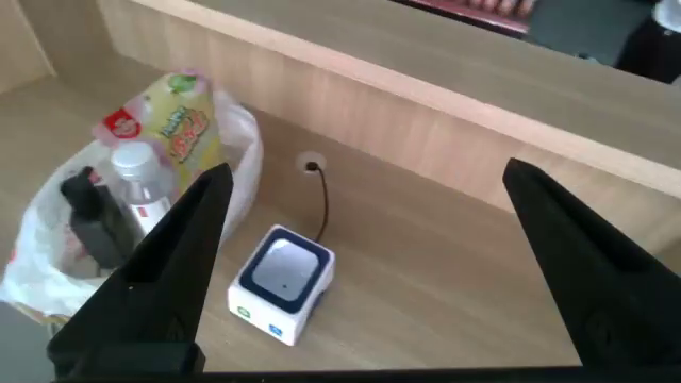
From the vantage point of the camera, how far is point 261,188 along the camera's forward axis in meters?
0.541

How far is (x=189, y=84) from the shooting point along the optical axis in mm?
473

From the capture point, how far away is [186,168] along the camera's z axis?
1.492ft
